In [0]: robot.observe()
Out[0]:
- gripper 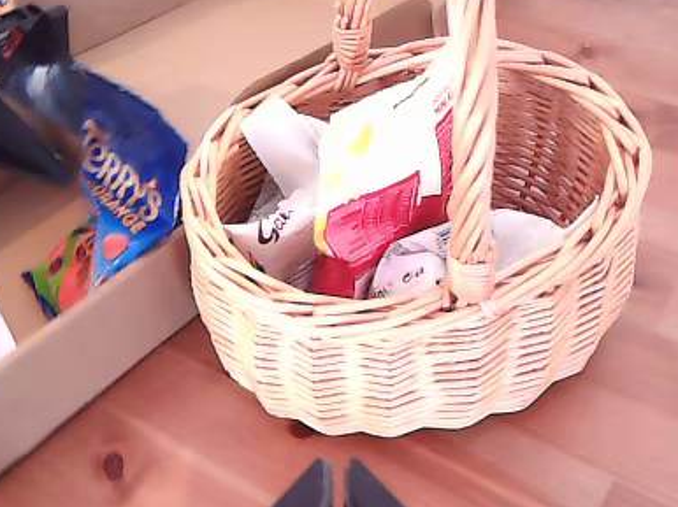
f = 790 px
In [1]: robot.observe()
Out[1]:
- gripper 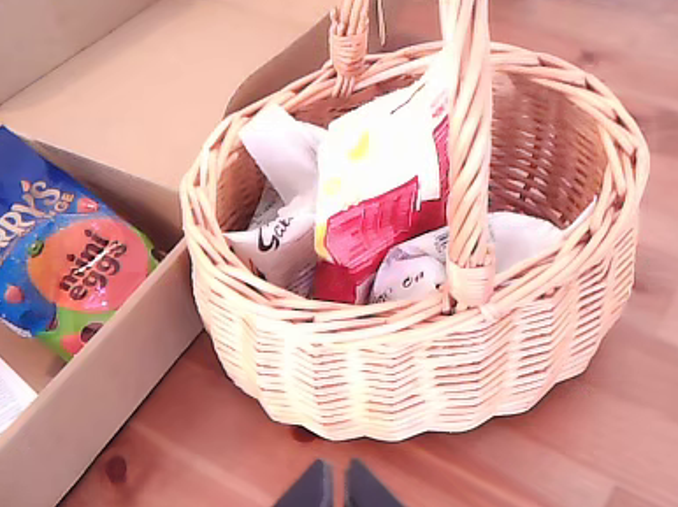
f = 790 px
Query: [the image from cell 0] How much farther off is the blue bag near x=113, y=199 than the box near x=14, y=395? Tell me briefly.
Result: Just about 7.7 cm.
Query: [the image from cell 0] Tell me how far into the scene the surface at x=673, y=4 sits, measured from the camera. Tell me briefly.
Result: Estimated at 63.9 cm.
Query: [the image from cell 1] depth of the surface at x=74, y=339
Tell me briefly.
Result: Looks like 43.9 cm.
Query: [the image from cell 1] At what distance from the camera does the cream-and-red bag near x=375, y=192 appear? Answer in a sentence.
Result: I'd estimate 34.3 cm.
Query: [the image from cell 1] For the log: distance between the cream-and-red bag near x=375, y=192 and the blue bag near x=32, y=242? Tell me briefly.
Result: Around 22.6 cm.
